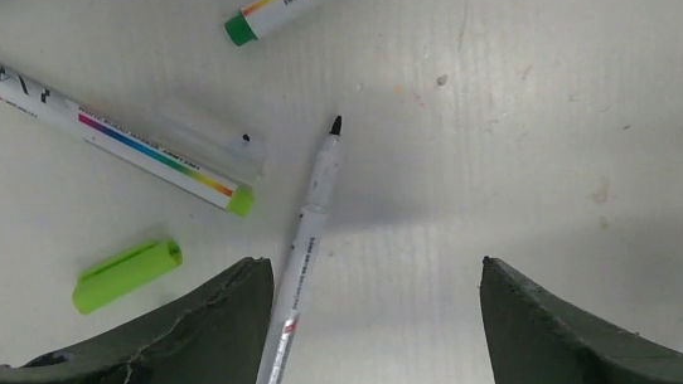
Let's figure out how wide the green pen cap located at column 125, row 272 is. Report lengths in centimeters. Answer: 1.6 cm.
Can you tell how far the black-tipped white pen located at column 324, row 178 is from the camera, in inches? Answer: 7.4 in.
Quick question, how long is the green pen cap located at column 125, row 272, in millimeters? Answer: 43 mm.
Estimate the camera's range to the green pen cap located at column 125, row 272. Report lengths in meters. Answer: 0.183 m.
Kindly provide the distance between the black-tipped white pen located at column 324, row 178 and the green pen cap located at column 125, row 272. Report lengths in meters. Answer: 0.082 m.
